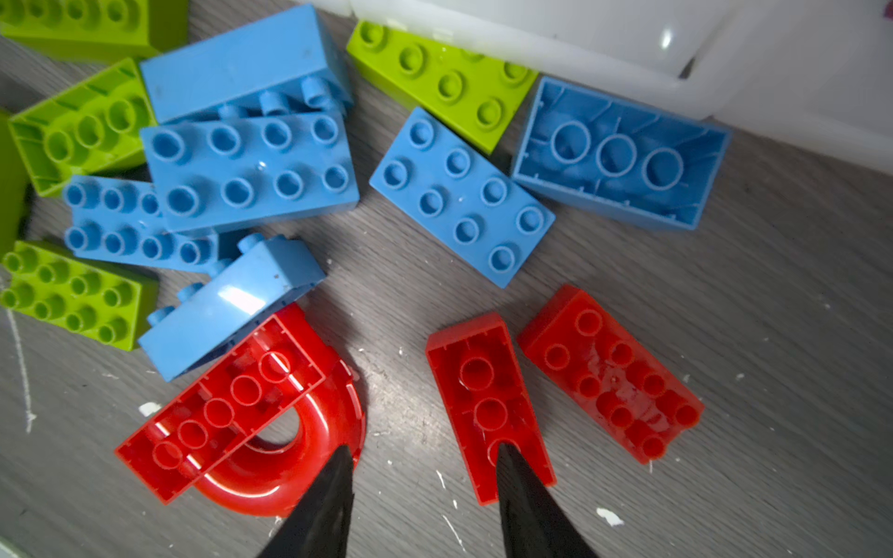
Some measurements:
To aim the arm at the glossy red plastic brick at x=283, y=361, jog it 5.8 cm left and 0.1 cm up.
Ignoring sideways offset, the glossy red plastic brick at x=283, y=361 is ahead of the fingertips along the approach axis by 4.1 cm.
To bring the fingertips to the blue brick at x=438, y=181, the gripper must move 0.5 cm right, 6.7 cm up and 5.5 cm forward.
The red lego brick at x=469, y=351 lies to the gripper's right.
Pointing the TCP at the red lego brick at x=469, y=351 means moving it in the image up.
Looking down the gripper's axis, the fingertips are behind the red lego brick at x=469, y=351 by 3.2 cm.
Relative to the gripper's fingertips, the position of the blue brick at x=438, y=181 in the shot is higher.
